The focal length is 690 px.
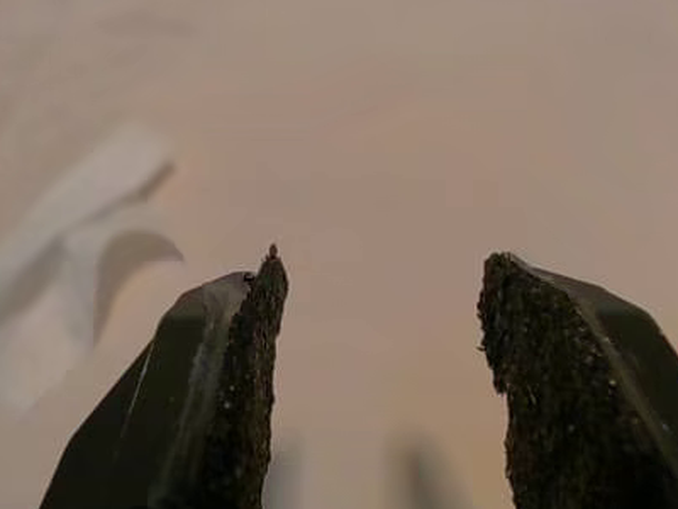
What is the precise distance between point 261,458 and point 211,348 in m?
0.023

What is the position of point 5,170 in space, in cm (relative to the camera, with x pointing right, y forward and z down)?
(-14.0, 28.2, -3.5)

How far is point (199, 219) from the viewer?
26.1 centimetres

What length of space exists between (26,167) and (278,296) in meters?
0.216

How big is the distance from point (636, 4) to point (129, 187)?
0.266 m

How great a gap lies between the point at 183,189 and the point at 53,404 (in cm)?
9.6

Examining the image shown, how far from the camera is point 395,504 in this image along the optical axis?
196mm

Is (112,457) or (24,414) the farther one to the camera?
(24,414)

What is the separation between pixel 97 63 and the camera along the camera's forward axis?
0.329 m

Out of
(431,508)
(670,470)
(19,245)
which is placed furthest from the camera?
(19,245)

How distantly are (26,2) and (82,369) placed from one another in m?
0.245

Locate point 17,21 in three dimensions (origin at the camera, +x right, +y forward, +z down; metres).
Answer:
(-0.172, 0.356, -0.125)

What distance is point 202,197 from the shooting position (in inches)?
10.58

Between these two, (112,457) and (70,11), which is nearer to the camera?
(112,457)

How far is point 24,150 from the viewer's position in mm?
290

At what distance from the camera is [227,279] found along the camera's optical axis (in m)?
0.091

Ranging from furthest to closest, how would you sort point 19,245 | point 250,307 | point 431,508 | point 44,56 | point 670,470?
point 44,56 → point 19,245 → point 431,508 → point 250,307 → point 670,470

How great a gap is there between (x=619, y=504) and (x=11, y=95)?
0.323 m

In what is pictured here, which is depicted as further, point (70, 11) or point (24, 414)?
point (70, 11)

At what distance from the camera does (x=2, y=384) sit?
0.730 feet

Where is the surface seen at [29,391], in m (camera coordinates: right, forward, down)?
(-0.101, 0.221, 0.044)

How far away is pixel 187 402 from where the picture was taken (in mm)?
67

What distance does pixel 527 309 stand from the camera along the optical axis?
92 mm
